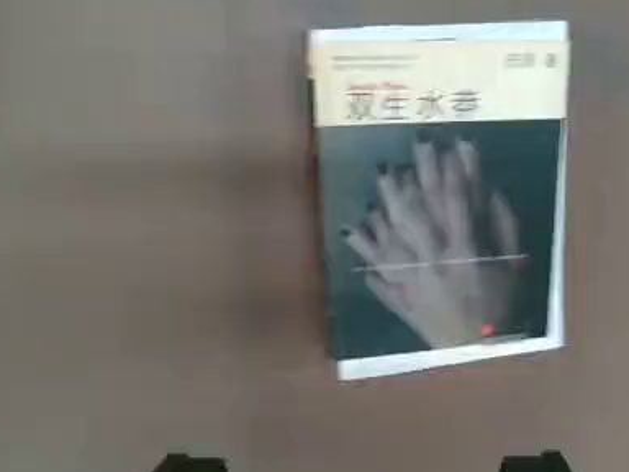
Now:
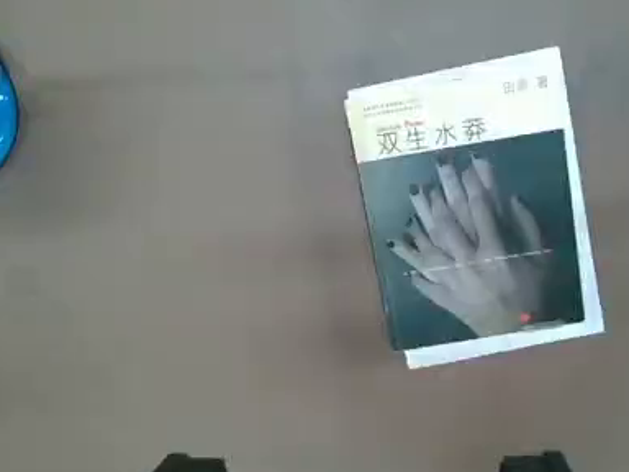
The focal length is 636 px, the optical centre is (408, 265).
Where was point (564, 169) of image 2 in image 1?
[554, 167]
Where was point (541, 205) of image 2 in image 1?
[524, 205]
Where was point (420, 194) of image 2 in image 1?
[389, 174]
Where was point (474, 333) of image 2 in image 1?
[427, 343]
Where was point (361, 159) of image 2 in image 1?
[322, 121]
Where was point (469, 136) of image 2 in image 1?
[457, 112]
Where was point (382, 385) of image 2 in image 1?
[307, 390]
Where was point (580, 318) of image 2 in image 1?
[543, 333]
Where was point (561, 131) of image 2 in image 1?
[559, 123]
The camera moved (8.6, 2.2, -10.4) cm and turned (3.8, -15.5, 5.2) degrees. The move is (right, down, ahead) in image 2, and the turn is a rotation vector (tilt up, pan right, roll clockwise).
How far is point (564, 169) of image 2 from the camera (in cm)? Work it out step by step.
Same point in image 1: (554, 167)
Lens distortion: small
With the camera's turn undone = (554, 167) rotated by (-3.8, 15.5, -5.2) degrees = (741, 180)
Shift in x = 741 − 564 = 177 px
Pixels from centre = 741 − 408 = 333 px
Depth = (focal length × move right − pixels from centre × move ahead) / shift = (636 × 8.6 − 333 × (-10.4)) / 177 = (5469.6 − (-3463.2)) / 177 = 8932.8 / 177 = 50.5 cm
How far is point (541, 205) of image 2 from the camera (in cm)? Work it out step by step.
Same point in image 1: (524, 205)
Lens distortion: small
With the camera's turn undone = (524, 205) rotated by (-3.8, 15.5, -5.2) degrees = (710, 225)
Shift in x = 710 − 541 = 169 px
Pixels from centre = 710 − 408 = 302 px
Depth = (focal length × move right − pixels from centre × move ahead) / shift = (636 × 8.6 − 302 × (-10.4)) / 169 = (5469.6 − (-3140.8)) / 169 = 8610.4 / 169 = 50.9 cm
